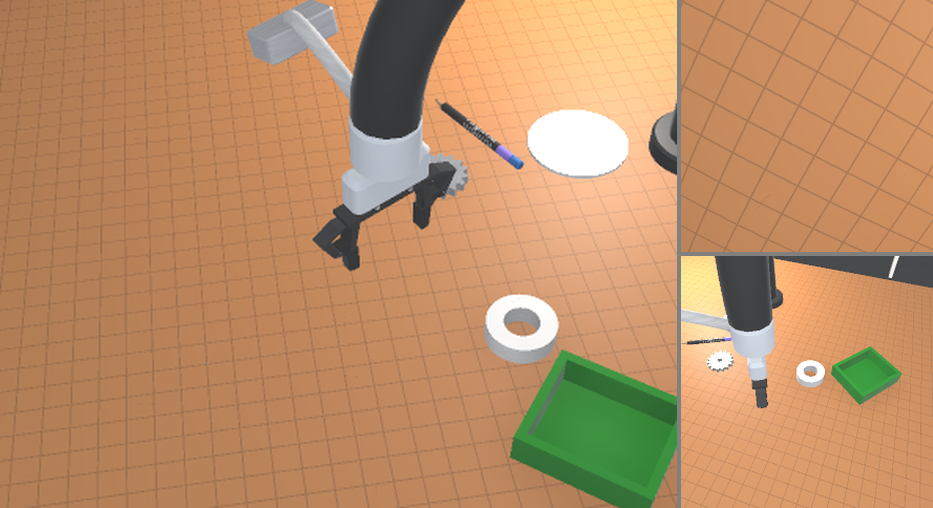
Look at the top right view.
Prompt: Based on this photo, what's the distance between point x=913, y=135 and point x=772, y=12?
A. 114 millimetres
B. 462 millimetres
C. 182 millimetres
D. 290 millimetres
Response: A

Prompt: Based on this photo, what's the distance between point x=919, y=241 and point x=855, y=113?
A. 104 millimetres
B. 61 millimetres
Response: A

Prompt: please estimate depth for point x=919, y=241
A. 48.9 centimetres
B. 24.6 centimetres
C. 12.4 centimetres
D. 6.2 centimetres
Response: B

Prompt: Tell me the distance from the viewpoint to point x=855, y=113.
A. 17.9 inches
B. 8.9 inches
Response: B

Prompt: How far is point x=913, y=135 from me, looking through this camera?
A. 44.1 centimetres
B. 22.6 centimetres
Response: B

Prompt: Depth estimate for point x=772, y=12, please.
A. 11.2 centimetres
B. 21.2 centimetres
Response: B

